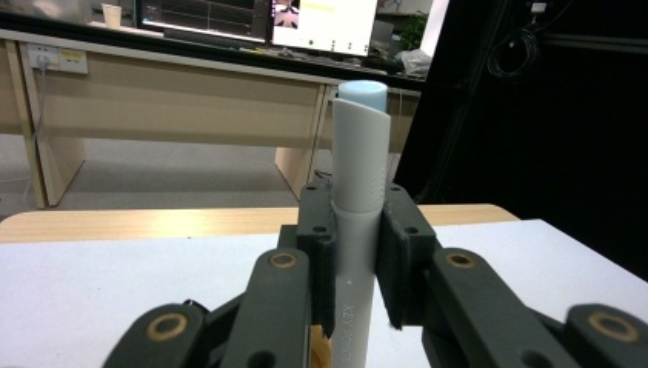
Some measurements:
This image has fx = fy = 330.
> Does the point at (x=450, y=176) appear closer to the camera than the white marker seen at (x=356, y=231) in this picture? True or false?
False.
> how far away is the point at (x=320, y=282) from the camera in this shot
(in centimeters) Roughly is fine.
Approximately 8 cm.
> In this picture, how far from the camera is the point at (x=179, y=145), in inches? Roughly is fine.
The camera is 96 in from the point at (x=179, y=145).
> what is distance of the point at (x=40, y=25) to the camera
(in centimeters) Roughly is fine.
I'd say 113 cm.
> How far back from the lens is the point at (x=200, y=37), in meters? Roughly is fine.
The point at (x=200, y=37) sits about 1.81 m away.
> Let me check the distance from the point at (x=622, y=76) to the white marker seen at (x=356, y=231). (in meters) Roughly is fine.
It's about 1.35 m.
